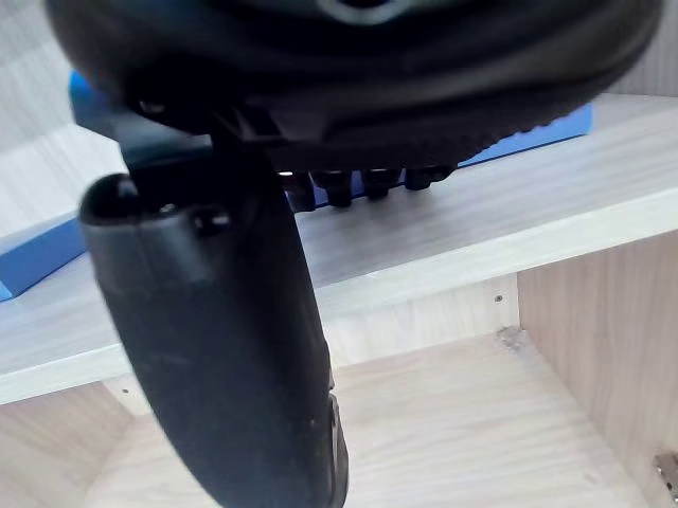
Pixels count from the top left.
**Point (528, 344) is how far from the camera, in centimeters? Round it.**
41 centimeters

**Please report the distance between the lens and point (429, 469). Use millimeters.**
333 millimeters

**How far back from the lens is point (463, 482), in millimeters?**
315 millimeters

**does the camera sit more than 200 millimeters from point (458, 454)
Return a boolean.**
true

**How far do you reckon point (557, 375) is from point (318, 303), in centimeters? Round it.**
37 centimeters

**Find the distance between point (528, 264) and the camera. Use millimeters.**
98 millimeters

